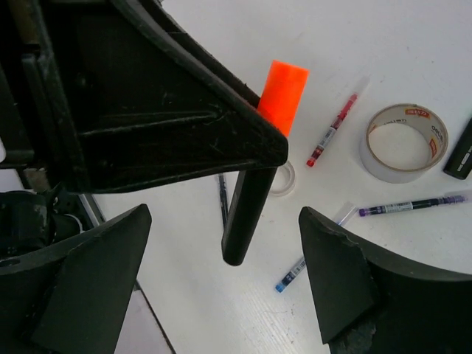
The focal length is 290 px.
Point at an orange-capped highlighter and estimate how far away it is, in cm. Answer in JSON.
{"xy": [281, 97], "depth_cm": 11.8}
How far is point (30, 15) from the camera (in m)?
0.079
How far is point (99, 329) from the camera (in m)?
0.095
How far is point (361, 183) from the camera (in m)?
0.364
